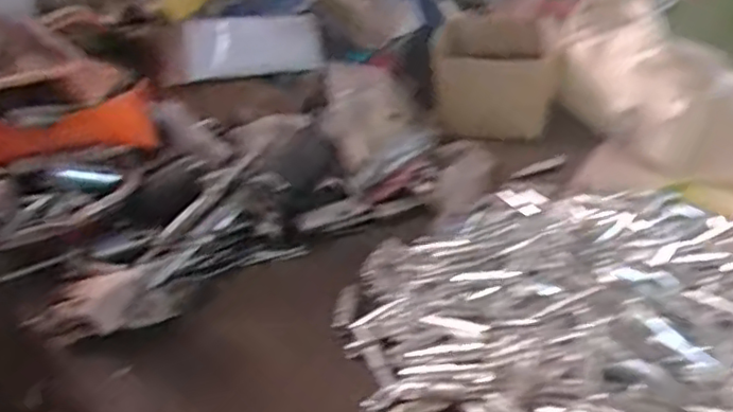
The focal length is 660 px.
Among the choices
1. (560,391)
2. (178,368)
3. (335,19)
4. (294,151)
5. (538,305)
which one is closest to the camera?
(560,391)

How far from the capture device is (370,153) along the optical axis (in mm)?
674

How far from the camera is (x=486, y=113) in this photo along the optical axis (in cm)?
84.3

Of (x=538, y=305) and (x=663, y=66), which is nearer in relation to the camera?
(x=538, y=305)

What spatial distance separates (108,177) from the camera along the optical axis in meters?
0.62

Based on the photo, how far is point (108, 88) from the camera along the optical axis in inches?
25.67

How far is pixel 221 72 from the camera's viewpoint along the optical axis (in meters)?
0.75

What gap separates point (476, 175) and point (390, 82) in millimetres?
153

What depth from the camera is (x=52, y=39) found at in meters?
0.66

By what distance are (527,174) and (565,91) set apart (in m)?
0.14

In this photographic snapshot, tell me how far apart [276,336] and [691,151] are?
1.533 ft

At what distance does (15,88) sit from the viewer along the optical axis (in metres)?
0.60

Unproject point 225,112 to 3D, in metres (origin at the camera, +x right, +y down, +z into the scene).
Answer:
(-0.152, -0.101, 0.711)

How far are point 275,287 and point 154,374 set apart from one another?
13.3cm

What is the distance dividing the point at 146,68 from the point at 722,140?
61.6cm

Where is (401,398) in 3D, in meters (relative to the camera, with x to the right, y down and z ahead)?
(0.024, 0.133, 0.453)

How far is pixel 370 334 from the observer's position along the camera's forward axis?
0.51m

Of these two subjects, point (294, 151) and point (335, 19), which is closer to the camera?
point (294, 151)

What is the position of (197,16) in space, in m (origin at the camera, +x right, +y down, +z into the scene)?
(-0.182, -0.205, 0.712)

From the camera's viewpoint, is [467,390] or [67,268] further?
[67,268]

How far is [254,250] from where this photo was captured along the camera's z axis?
61.3 cm

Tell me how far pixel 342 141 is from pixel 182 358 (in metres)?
0.28

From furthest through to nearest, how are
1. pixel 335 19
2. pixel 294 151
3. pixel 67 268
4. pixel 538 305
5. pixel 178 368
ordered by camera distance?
1. pixel 335 19
2. pixel 294 151
3. pixel 67 268
4. pixel 178 368
5. pixel 538 305
